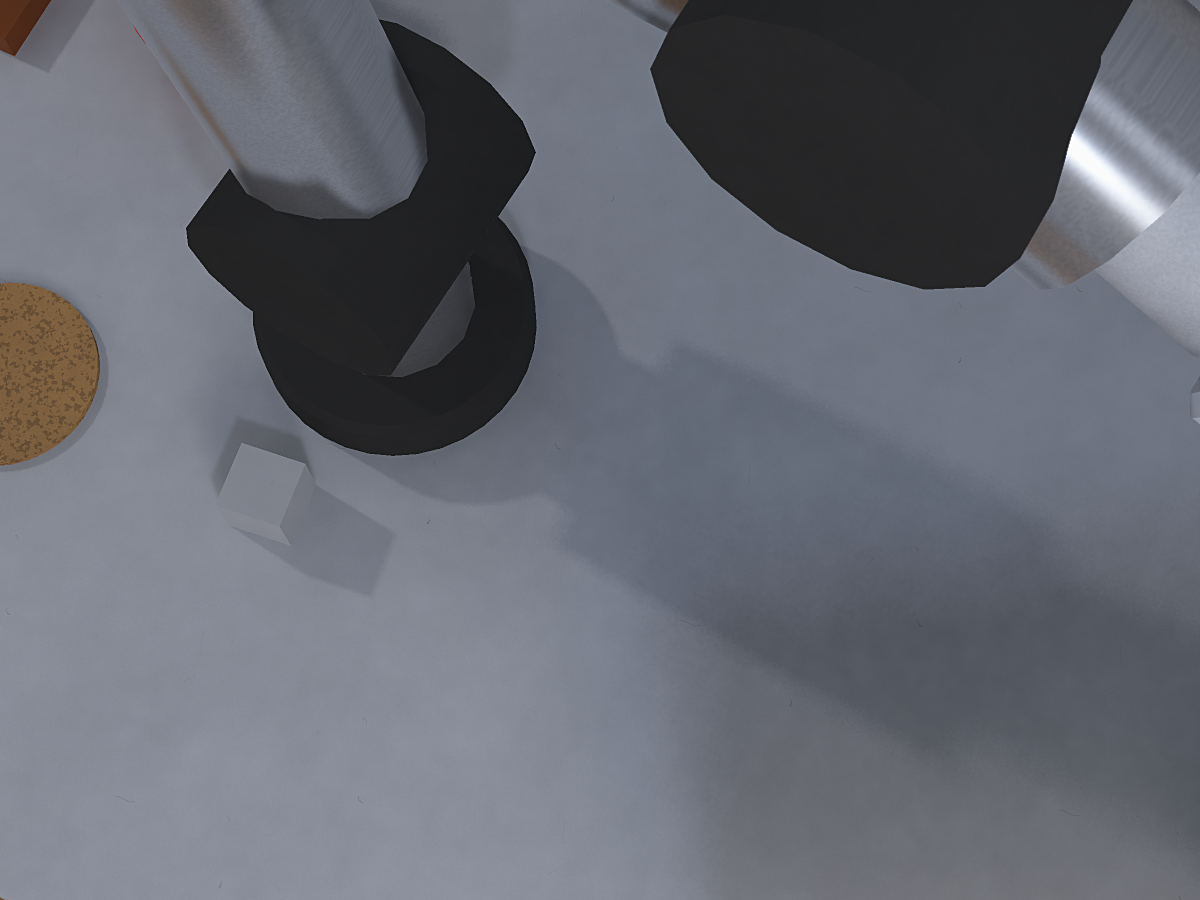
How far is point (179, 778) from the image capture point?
0.845 meters

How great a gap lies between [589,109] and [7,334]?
1.008ft

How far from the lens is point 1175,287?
469 mm

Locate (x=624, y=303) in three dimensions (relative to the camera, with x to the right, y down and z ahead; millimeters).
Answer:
(12, -71, 918)

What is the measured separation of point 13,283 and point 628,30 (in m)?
0.333

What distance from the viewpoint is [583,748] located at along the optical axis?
84.8cm

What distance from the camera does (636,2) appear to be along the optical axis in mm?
468

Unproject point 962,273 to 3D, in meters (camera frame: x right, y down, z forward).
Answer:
(0.090, -0.044, 0.468)

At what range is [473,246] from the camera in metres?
0.780

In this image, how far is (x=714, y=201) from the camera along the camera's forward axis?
36.84 inches

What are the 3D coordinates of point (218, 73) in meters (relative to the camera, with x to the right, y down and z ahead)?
(-0.130, -0.129, 0.644)

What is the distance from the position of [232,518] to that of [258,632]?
54 mm

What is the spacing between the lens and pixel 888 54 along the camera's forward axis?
1.338 ft

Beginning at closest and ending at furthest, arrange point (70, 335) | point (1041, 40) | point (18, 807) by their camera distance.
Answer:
point (1041, 40)
point (18, 807)
point (70, 335)

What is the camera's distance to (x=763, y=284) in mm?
921

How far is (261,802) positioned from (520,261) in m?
0.275

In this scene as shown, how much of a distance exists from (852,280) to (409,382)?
0.734 ft

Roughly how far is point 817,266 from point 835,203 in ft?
1.493

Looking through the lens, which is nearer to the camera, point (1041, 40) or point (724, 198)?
point (1041, 40)

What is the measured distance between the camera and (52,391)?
0.902 metres

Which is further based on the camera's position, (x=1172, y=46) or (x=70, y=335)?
(x=70, y=335)

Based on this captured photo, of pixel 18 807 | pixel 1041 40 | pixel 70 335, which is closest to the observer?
pixel 1041 40
